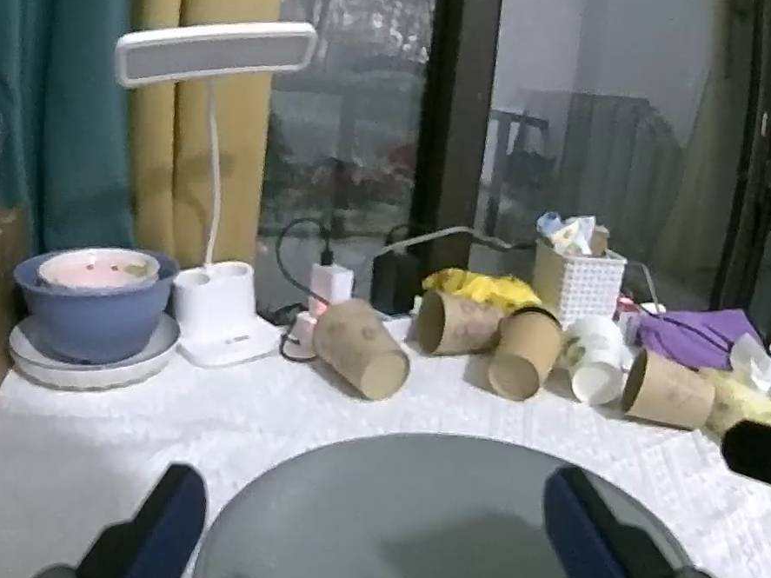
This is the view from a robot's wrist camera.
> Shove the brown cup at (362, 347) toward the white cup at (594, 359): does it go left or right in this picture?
right
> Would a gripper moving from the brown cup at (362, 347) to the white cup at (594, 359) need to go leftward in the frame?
no
